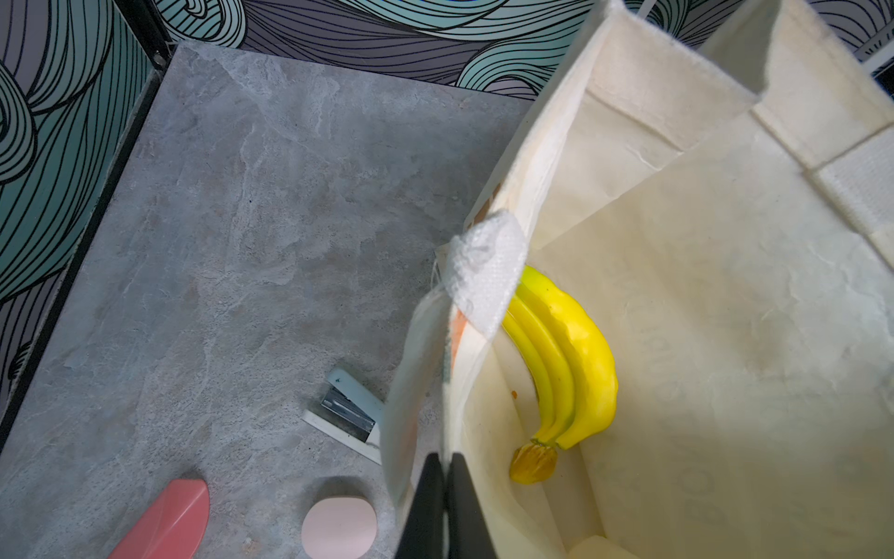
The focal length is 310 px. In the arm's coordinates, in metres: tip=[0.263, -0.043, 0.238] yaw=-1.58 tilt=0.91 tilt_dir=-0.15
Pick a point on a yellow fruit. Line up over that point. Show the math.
Yellow fruit: pixel (554, 305)
Going straight down, the gripper lands at: (394, 450)
Gap right in the picture ≈ 0.117 m
Gap up in the picture ≈ 0.100 m
Picture right, in the arm's axes = (cos(yaw), sin(yaw)) = (cos(-1.58), sin(-1.58)) = (-0.009, -1.000)
Picture up, in the arm's axes = (-sin(yaw), cos(yaw)) = (1.000, -0.009)
Move = gap right * picture right + gap up * picture up = 0.117 * (-0.009, -1.000) + 0.100 * (1.000, -0.009) = (0.099, -0.118) m
Target = tip + move = (0.263, -0.043) + (0.099, -0.118) = (0.362, -0.161) m
Distance to move = sqrt(0.099^2 + (-0.118)^2) = 0.154 m
Already lined up (within 0.02 m)? 0.154 >= 0.02, so no
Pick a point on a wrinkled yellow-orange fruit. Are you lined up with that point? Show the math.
Wrinkled yellow-orange fruit: pixel (532, 466)
Going straight down, the gripper lands at: (394, 450)
Gap right in the picture ≈ 0.123 m
Gap up in the picture ≈ -0.014 m
Picture right, in the arm's axes = (cos(yaw), sin(yaw)) = (cos(-1.58), sin(-1.58)) = (-0.009, -1.000)
Picture up, in the arm's axes = (-sin(yaw), cos(yaw)) = (1.000, -0.009)
Move = gap right * picture right + gap up * picture up = 0.123 * (-0.009, -1.000) + (-0.014) * (1.000, -0.009) = (-0.015, -0.123) m
Target = tip + move = (0.263, -0.043) + (-0.015, -0.123) = (0.248, -0.166) m
Distance to move = sqrt((-0.015)^2 + (-0.123)^2) = 0.124 m
Lined up (within 0.02 m)? 0.124 >= 0.02, so no
